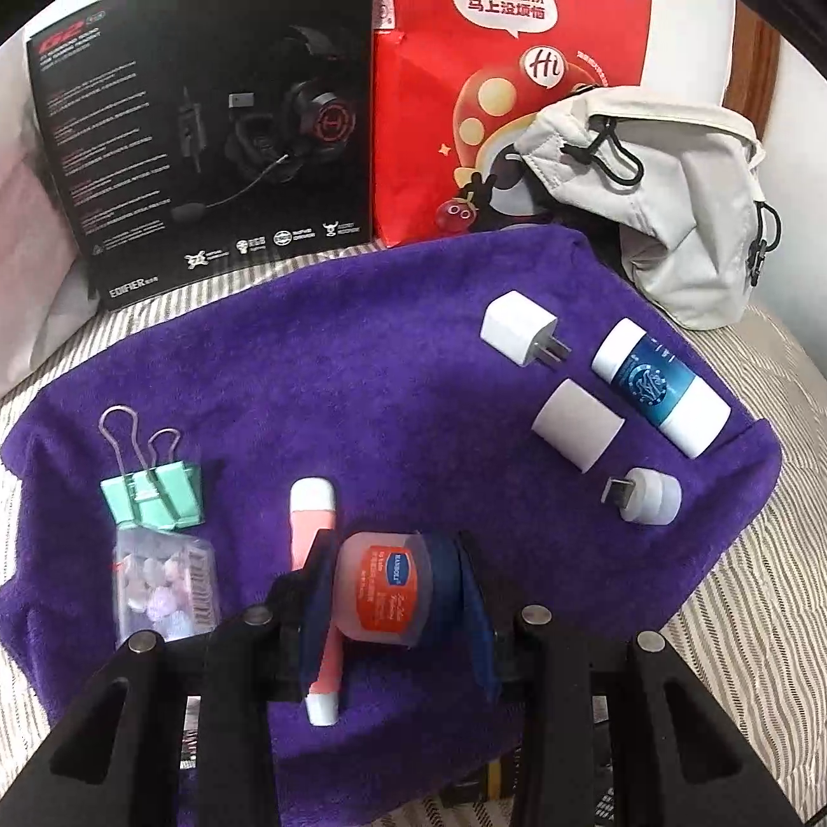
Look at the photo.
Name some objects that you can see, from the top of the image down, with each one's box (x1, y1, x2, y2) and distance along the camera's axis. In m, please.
white power adapter: [480, 291, 570, 368], 0.178 m
white cylinder: [532, 380, 624, 473], 0.146 m
mint green binder clip: [99, 405, 204, 531], 0.134 m
white power adapter: [601, 468, 682, 525], 0.132 m
pink and white tube: [290, 478, 343, 726], 0.137 m

